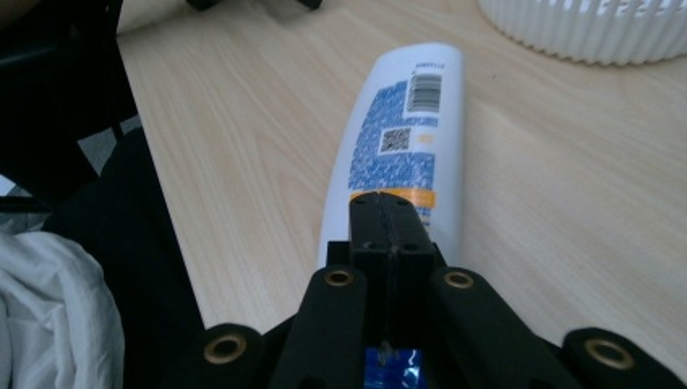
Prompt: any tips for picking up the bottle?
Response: Open the jaws first, then grip it across its narrower width with light pressure so it doesn't get squashed or slip.

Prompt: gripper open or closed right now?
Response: The gripper is closed, with its fingers together.

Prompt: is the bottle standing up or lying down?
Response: It's lying on its side on the table.

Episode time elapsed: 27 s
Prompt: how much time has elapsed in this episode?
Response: 27 seconds have elapsed.

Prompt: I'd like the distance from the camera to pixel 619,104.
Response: 18.0 cm

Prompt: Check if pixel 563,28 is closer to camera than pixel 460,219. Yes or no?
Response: no

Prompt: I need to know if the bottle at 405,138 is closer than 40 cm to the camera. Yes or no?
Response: yes

